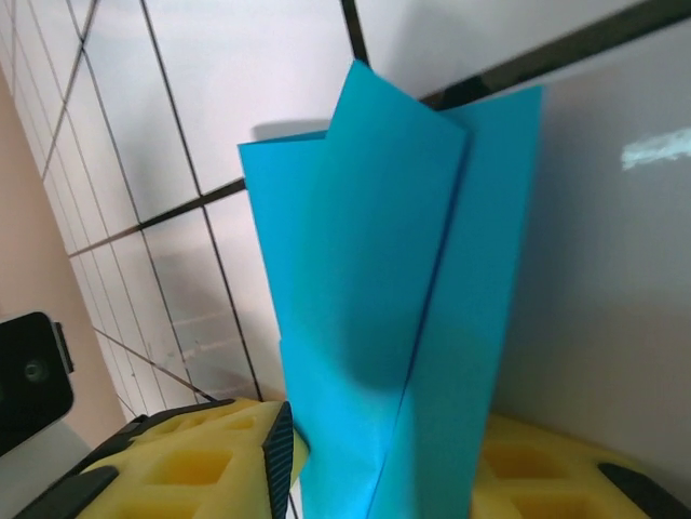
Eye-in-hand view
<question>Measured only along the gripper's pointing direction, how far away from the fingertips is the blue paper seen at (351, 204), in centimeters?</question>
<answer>For the fingertips to be even with the blue paper seen at (351, 204), the arm must advance 0.7 centimetres.</answer>
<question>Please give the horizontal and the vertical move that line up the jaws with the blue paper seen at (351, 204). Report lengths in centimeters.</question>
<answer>The alignment correction needed for the blue paper seen at (351, 204) in the gripper's own frame is 0.1 centimetres left and 4.7 centimetres up.</answer>
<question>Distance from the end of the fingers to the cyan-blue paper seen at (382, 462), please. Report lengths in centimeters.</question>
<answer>The straight-line distance between the gripper tips and the cyan-blue paper seen at (382, 462) is 1.1 centimetres.</answer>
